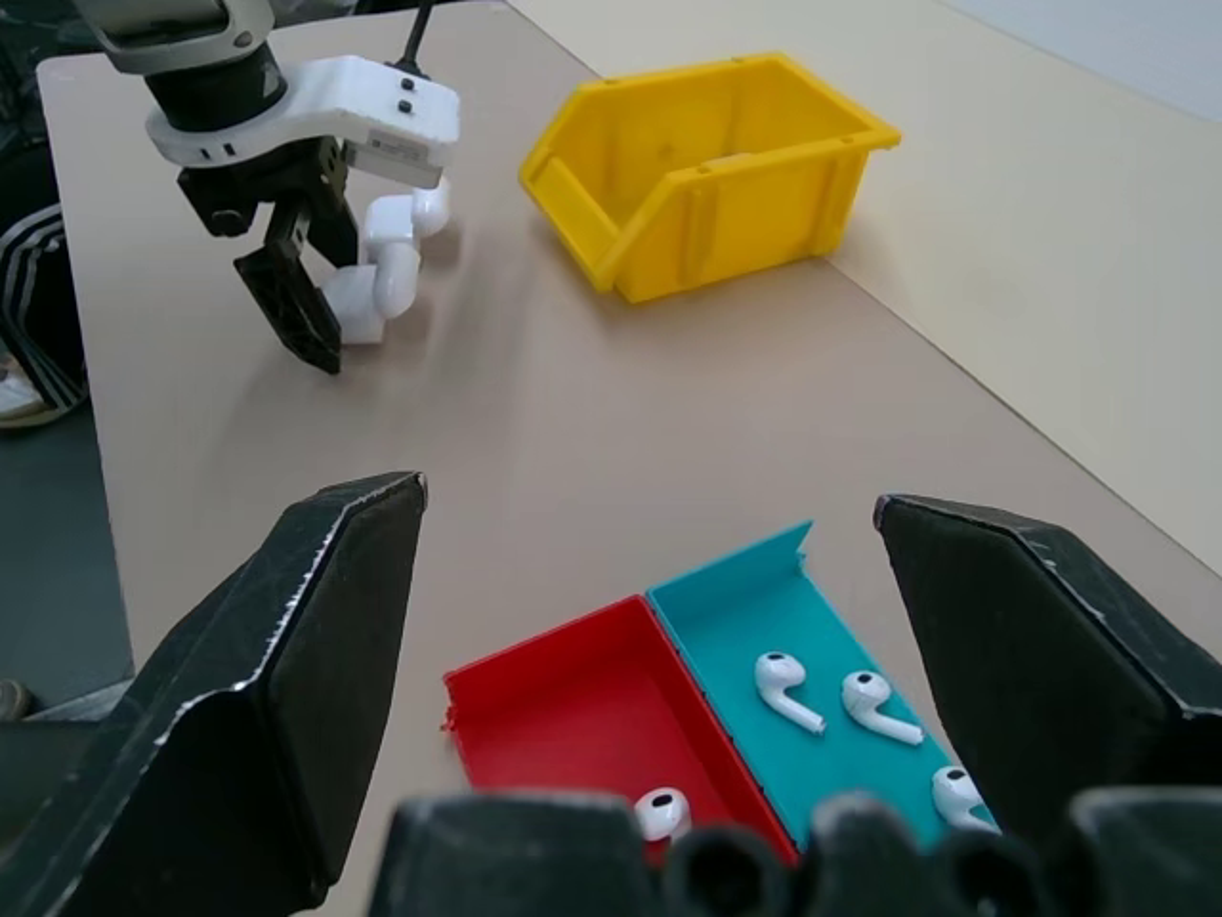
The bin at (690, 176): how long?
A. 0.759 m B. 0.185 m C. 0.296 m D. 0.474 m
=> B. 0.185 m
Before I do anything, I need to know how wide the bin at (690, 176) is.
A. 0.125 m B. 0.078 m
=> A. 0.125 m
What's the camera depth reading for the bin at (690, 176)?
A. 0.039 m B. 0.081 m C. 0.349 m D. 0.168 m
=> C. 0.349 m
